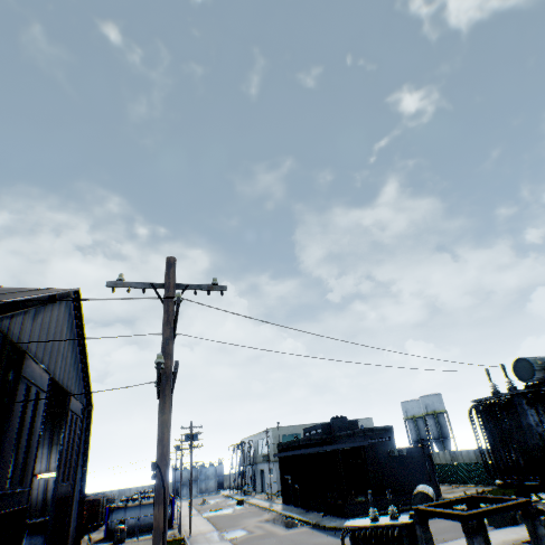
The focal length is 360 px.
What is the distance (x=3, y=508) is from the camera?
14.9 metres

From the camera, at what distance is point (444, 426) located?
2417 inches

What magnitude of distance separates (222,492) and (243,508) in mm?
32693

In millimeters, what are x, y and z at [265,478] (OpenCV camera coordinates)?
(-905, 36284, 62011)

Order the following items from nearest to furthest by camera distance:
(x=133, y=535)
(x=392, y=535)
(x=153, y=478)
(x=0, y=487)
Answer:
1. (x=153, y=478)
2. (x=392, y=535)
3. (x=0, y=487)
4. (x=133, y=535)

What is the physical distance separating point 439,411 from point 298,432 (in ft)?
84.8

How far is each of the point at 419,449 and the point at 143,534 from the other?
3000 cm

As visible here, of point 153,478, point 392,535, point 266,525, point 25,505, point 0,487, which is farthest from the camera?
point 266,525

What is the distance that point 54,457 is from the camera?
30.8 meters

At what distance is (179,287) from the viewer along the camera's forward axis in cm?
762

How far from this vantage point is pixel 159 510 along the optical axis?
18.3ft

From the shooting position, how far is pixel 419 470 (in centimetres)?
3547

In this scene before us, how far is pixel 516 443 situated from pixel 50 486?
34.3 metres

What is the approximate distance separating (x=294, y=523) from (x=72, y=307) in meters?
27.4

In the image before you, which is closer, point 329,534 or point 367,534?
point 367,534

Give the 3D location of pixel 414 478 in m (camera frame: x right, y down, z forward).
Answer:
(14.58, 21.09, 34.98)

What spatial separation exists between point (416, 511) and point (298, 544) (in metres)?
18.8

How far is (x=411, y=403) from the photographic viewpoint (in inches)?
2699

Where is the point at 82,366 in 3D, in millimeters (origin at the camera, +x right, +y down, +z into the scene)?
(-14628, 7438, 28794)

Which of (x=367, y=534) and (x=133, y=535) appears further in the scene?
(x=133, y=535)

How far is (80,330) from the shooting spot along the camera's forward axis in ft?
89.9

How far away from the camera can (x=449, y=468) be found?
42227 mm

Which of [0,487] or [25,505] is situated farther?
[25,505]
